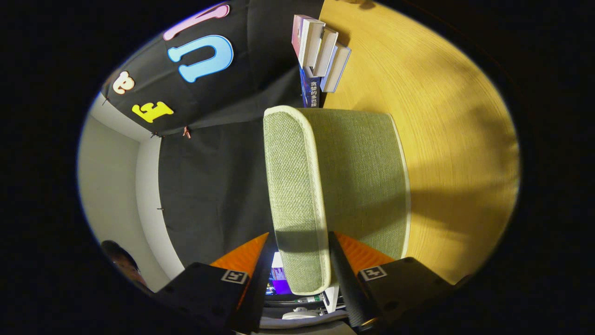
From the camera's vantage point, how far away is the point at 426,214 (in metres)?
0.142

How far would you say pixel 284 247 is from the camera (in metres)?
0.137

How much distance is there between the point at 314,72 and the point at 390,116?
0.763 ft

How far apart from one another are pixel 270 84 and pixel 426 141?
936mm

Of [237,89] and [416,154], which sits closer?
[416,154]

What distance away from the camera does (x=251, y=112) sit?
3.220 ft

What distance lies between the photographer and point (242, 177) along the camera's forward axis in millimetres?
1000

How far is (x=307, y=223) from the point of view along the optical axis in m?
0.133

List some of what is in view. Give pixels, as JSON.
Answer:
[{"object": "white room wall", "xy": [106, 177]}]

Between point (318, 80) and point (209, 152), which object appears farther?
point (209, 152)

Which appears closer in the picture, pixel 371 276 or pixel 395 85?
pixel 371 276

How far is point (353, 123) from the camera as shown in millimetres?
173

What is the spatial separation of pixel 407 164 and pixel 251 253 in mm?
216

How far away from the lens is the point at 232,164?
1.002m

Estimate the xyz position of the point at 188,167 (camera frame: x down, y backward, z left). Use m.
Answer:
(-0.057, -0.982, 0.910)

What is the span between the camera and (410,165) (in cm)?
16.8

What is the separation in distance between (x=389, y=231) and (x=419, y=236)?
0.175 feet

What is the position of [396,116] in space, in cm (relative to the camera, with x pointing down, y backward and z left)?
(-9.4, -17.4, -13.5)
